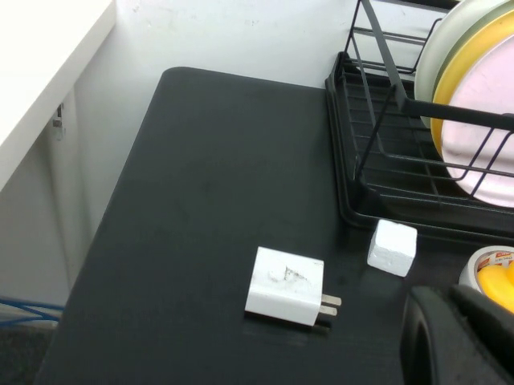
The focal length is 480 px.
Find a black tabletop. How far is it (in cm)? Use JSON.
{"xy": [209, 192], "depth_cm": 47.2}
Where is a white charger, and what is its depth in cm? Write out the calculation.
Position in the image: (286, 287)
Edge pixels: (287, 320), (302, 256)
Span in the image = sqrt((302 - 287)**2 + (320 - 256)**2) = 66 px
Physical span ~ 5.0 cm
Depth = focal length * physical span / span in the image = 480 * 5.0 / 66 = 36.4 cm
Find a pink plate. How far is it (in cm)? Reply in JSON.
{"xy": [480, 96], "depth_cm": 46.2}
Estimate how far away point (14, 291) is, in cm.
95.5
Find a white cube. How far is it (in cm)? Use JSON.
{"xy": [391, 248], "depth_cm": 41.0}
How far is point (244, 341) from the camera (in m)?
0.342
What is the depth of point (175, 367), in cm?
31.8
